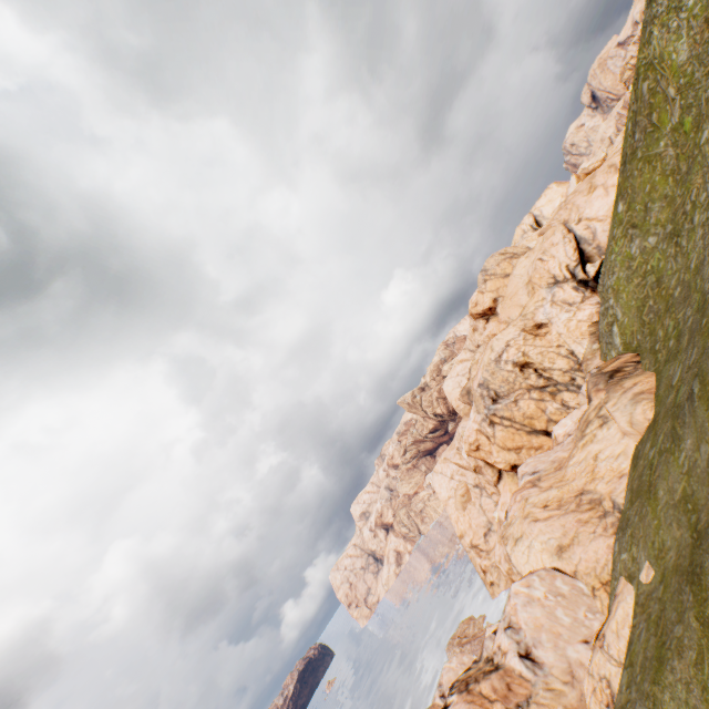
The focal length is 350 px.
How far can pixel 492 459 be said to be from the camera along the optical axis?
176 feet

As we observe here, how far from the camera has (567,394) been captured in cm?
4475

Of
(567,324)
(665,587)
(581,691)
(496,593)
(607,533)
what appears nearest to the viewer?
(665,587)

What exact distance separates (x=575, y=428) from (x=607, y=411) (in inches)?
366

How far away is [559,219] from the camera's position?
49125 millimetres

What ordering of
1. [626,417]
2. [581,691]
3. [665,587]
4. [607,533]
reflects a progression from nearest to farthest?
1. [665,587]
2. [581,691]
3. [607,533]
4. [626,417]

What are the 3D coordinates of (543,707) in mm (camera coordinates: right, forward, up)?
(8608, 16156, -16081)

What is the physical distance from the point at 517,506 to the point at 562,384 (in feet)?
73.0

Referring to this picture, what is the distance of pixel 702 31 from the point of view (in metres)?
24.7

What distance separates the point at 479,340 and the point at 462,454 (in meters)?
23.5

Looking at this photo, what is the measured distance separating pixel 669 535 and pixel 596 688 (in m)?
7.64

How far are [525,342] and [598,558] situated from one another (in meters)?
32.0

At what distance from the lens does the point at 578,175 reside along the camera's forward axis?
57969mm

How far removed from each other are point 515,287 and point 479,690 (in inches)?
2115

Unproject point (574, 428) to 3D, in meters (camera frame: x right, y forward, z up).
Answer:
(22.14, 35.69, -7.42)

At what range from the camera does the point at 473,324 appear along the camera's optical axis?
7631cm

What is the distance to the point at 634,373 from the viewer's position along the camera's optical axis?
1100 inches

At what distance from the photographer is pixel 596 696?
1540 cm

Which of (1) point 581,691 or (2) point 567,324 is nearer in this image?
(1) point 581,691

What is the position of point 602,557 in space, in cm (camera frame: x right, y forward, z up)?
(1487, 2130, -1221)

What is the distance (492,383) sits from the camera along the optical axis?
51.2m

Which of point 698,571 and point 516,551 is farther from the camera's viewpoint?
point 516,551

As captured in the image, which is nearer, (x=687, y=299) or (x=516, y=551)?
(x=687, y=299)
